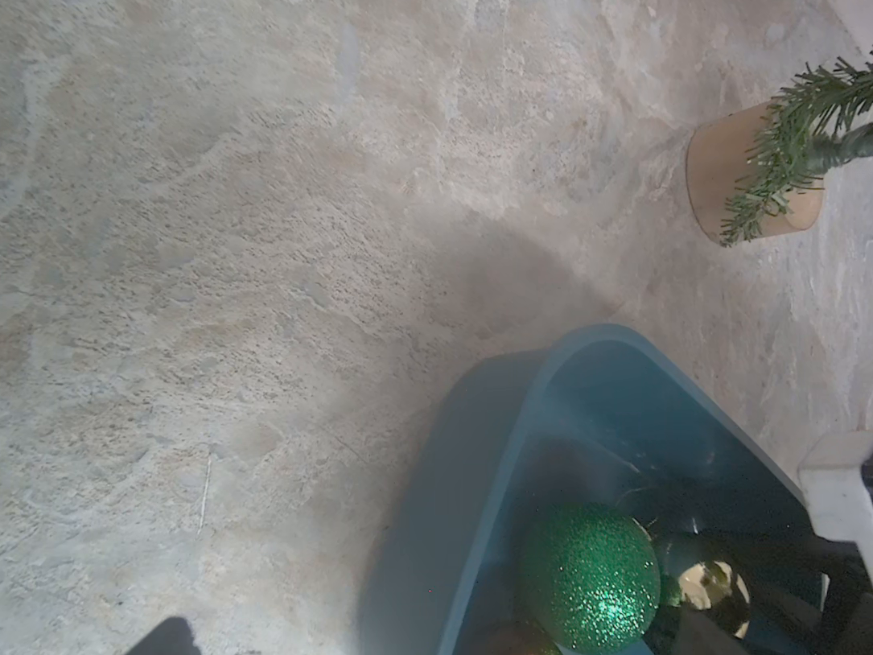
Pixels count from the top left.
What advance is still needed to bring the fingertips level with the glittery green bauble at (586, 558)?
8.7 cm
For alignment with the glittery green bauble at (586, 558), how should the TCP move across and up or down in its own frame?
Right by 5.7 cm / down by 8.4 cm
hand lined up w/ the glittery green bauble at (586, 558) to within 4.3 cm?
No
